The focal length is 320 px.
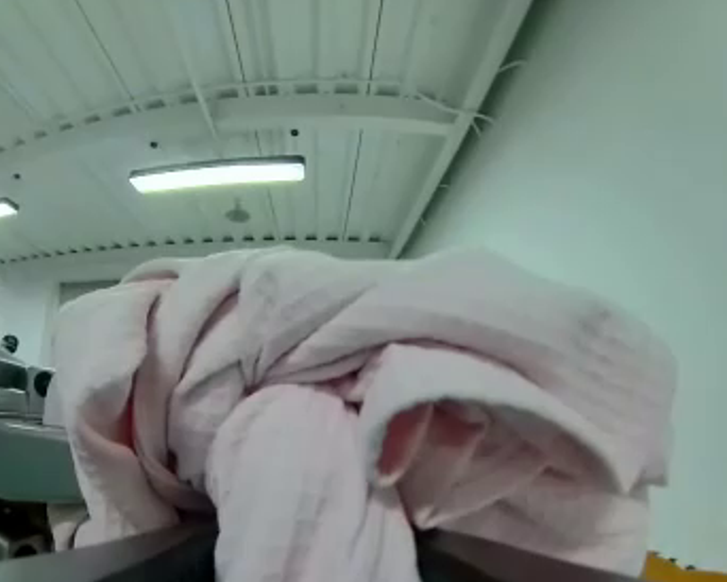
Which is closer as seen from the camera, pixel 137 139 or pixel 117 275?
pixel 137 139

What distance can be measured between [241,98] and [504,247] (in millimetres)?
1827

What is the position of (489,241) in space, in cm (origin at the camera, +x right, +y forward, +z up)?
(78.3, 198.9, 32.0)

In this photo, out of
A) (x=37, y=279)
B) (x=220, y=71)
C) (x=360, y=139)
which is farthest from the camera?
(x=37, y=279)

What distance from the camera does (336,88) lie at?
1916 mm

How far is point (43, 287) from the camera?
3.12m

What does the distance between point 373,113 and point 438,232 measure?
1.23m

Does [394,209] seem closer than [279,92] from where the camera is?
No

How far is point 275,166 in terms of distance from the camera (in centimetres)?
200.5

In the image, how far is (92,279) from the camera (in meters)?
3.28

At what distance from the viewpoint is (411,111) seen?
1.99 metres

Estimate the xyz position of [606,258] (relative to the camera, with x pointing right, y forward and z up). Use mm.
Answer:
(905, 1091, 150)

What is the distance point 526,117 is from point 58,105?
282.3cm

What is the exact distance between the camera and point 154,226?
3.10 metres

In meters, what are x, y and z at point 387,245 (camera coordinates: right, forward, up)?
(0.302, 3.995, 0.562)

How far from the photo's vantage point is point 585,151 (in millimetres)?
1188

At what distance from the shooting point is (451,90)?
1.96 m

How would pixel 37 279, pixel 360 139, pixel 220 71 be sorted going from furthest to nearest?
pixel 37 279 → pixel 360 139 → pixel 220 71

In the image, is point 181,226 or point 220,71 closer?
point 220,71

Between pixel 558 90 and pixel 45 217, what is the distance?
14.529 ft

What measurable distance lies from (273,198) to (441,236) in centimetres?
157.9

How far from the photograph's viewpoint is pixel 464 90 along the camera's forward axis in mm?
1857

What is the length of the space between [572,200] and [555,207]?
11.4cm
